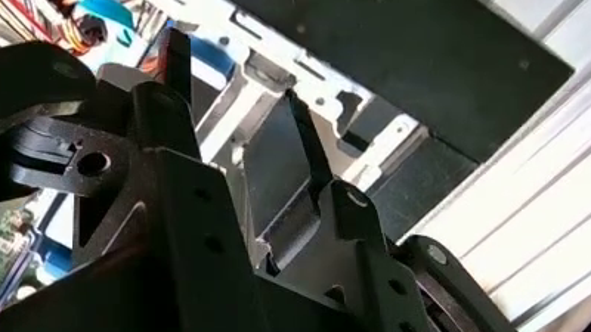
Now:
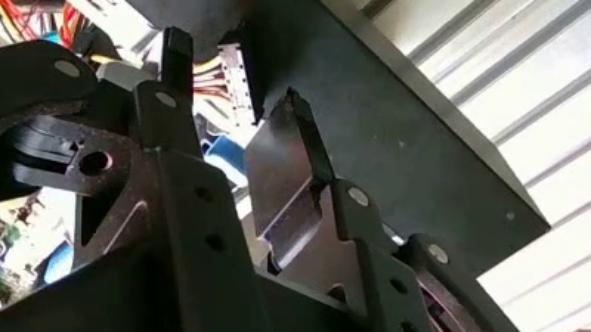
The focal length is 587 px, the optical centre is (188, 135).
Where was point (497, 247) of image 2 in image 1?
[516, 105]
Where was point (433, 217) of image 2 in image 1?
[433, 78]
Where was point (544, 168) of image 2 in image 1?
[588, 66]
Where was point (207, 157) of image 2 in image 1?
hidden
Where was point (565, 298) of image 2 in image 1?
out of view
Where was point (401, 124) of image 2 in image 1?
out of view
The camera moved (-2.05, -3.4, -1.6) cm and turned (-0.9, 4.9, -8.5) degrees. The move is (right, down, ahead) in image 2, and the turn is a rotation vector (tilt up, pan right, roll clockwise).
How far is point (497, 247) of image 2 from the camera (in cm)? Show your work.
Same point in image 1: (516, 105)
Lens distortion: small
With the camera's turn undone = (516, 105) rotated by (0.9, -4.9, 8.5) degrees = (455, 140)
Disparity in y = 140 - 247 = -107 px
Pixels from centre = 140 - 135 = 5 px
Depth = (focal length * move down - pixels from centre * move ahead) / disparity = (587 * (-3.4) - 5 * (-1.6)) / (-107) = (-1995.8 - (-8)) / (-107) = -1987.8 / (-107) = 18.6 cm
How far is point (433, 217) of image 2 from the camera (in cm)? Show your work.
Same point in image 1: (433, 78)
Lens distortion: small
With the camera's turn undone = (433, 78) rotated by (0.9, -4.9, 8.5) degrees = (383, 103)
Disparity in y = 103 - 217 = -114 px
Pixels from centre = 103 - 135 = -32 px
Depth = (focal length * move down - pixels from centre * move ahead) / disparity = (587 * (-3.4) - (-32) * (-1.6)) / (-114) = (-1995.8 - 51.2) / (-114) = -2047 / (-114) = 18.0 cm
